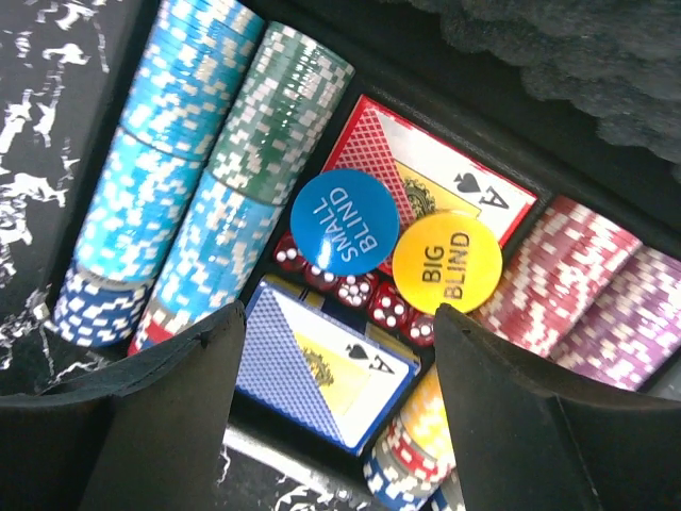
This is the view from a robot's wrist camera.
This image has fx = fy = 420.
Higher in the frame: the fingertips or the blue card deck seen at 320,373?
The fingertips
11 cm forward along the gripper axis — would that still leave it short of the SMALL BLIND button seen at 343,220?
Nope
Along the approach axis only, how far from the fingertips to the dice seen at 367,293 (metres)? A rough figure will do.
0.04 m
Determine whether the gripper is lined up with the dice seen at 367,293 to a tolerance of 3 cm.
Nope
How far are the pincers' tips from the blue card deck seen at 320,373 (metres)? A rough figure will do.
0.08 m
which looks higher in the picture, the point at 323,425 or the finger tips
The finger tips
